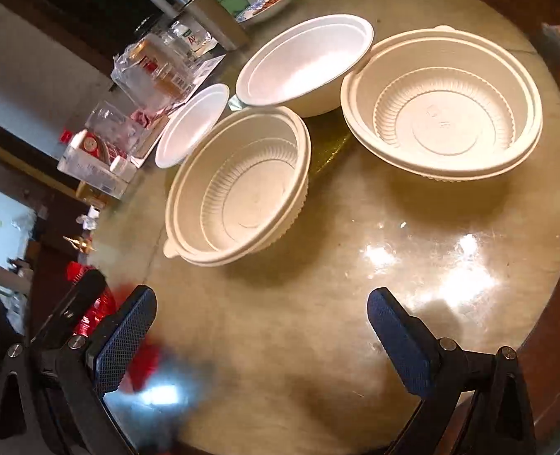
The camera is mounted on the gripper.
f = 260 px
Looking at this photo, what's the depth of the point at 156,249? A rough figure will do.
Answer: 0.35 m.
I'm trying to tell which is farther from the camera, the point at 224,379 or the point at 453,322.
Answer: The point at 224,379.
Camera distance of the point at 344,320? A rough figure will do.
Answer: 0.18 m.
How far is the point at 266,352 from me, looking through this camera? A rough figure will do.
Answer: 0.20 m.
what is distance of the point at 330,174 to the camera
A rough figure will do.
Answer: 0.24 m.
